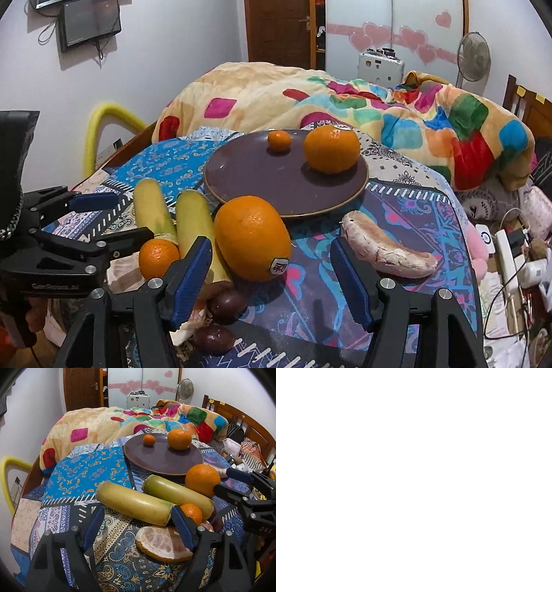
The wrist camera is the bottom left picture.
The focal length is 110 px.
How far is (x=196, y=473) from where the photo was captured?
0.138 metres

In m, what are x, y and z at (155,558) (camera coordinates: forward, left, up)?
(0.092, -0.019, -0.087)

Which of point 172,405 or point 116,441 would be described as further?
point 172,405

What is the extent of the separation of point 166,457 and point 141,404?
1.563m

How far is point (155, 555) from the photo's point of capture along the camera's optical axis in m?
0.090

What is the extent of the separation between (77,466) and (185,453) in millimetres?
270

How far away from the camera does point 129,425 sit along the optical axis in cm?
41.4

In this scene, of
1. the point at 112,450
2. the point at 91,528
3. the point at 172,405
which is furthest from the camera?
the point at 172,405

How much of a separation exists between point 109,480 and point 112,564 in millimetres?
144

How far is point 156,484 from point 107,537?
0.099 m

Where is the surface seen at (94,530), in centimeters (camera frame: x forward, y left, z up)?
(7.7, 3.8, -4.4)

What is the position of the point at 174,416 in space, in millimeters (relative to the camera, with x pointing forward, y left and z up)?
(720, -289, 510)

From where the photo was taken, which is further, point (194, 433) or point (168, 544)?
point (194, 433)

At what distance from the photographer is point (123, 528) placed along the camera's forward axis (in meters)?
0.132

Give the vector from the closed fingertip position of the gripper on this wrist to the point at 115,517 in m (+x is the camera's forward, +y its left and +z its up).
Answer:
(0.013, 0.033, -0.020)

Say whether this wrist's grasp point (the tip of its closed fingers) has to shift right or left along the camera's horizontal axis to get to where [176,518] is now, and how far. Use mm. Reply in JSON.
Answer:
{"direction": "right", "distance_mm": 38}

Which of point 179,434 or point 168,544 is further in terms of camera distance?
point 179,434

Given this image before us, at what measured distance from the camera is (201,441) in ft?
1.733

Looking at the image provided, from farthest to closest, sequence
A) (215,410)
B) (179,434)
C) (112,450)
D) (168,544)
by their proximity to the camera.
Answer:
(215,410), (112,450), (179,434), (168,544)

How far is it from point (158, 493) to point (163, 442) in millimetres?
197

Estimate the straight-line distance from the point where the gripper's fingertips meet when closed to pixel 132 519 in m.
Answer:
0.026

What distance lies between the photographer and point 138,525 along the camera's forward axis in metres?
0.135

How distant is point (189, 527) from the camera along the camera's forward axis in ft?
0.238

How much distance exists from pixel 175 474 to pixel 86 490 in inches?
6.24

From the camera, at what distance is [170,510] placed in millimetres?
118

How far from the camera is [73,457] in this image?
243 mm

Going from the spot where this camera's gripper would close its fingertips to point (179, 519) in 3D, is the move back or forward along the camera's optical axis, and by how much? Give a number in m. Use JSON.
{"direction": "back", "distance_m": 0.043}
